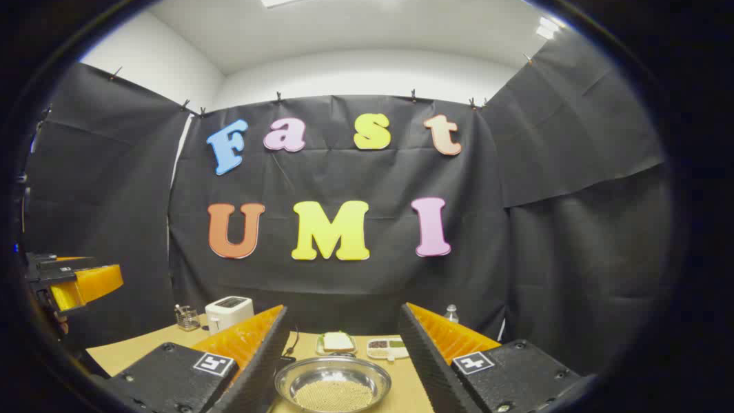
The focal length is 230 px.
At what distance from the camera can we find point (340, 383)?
415mm

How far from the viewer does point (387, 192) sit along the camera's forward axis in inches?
43.70

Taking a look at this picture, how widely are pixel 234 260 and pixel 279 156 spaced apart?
0.679 m

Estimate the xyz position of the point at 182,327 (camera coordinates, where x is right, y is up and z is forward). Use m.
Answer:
(-0.711, -0.533, 0.512)

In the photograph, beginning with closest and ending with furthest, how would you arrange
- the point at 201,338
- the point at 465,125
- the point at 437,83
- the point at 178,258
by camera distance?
the point at 201,338 < the point at 178,258 < the point at 465,125 < the point at 437,83

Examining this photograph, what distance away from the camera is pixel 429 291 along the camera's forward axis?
96.6 centimetres

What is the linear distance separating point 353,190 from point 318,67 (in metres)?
1.845

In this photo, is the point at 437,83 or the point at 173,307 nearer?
the point at 173,307

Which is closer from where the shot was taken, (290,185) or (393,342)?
(393,342)

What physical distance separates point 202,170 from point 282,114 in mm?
622

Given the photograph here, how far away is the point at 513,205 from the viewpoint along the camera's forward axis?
0.951 metres

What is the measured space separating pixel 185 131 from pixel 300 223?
1.117 metres

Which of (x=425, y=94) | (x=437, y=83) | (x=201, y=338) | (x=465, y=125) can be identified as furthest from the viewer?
(x=437, y=83)

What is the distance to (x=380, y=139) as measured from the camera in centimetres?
120.3

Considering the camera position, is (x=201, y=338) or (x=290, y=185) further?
(x=290, y=185)

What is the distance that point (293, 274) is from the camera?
962 millimetres

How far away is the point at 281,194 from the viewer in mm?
1068

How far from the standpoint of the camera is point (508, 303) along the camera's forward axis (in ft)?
2.831

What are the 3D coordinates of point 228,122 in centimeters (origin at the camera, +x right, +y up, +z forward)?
(-86.8, 64.7, 114.0)

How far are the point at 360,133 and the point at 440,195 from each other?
586mm

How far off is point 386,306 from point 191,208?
3.835 ft

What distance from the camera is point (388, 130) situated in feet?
4.024

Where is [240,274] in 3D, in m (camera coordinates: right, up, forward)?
(-0.614, -0.369, 0.908)
